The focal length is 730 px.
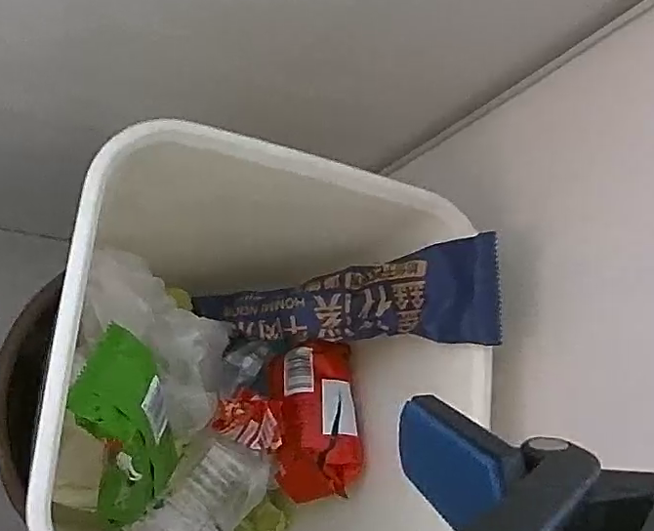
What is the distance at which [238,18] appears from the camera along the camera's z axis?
31.6cm

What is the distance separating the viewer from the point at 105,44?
1.088 feet

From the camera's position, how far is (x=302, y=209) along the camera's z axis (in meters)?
0.343

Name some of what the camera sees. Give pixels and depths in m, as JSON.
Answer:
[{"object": "red packet", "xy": [318, 424], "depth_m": 0.384}, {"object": "navy wrapper", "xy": [367, 306], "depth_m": 0.364}, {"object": "cream bin", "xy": [260, 170], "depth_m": 0.315}, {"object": "green wrapper", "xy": [118, 389], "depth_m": 0.300}]

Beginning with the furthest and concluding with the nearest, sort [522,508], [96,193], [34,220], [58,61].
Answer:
[34,220] > [58,61] > [96,193] > [522,508]

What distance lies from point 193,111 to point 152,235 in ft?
0.281

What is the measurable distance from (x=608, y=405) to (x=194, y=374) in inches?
7.68

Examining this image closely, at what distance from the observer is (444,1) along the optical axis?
305 mm

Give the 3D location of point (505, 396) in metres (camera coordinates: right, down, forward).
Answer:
(0.089, 0.065, 0.346)

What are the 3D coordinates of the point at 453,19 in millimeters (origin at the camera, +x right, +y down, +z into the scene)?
(61, -112, 317)

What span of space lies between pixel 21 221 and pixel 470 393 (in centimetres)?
42.1

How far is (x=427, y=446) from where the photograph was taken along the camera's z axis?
12.4 centimetres

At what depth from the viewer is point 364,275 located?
365 mm

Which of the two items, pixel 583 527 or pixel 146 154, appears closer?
pixel 583 527

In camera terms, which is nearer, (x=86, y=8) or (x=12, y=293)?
(x=86, y=8)

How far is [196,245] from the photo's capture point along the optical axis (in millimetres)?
367

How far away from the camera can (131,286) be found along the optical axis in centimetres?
33.5
